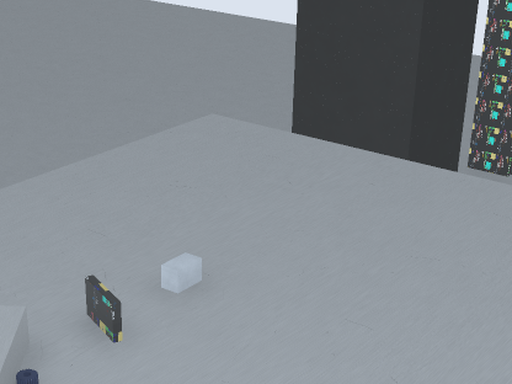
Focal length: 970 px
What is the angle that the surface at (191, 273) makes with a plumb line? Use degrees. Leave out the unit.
0
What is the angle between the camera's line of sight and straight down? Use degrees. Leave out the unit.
69
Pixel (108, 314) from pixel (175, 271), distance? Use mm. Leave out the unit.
128
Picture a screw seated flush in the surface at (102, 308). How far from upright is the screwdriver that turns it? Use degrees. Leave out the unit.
90
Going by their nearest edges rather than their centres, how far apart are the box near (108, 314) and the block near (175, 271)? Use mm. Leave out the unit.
95
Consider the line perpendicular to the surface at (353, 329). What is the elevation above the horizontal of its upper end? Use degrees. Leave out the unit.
90
